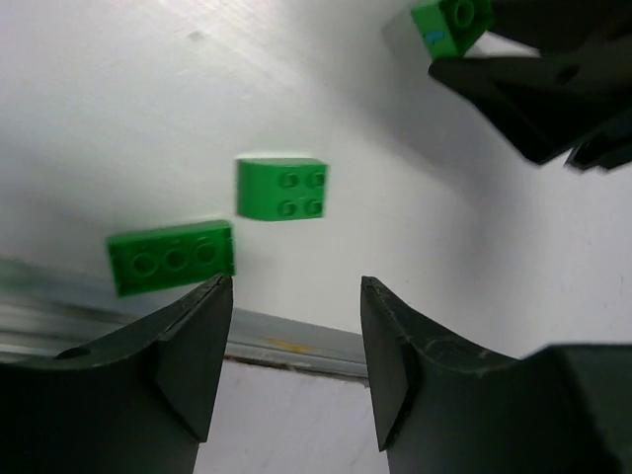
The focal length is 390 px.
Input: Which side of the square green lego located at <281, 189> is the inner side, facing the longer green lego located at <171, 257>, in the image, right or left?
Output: Left
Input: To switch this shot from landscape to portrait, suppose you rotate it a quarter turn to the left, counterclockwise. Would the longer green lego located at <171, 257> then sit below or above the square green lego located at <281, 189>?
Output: Below
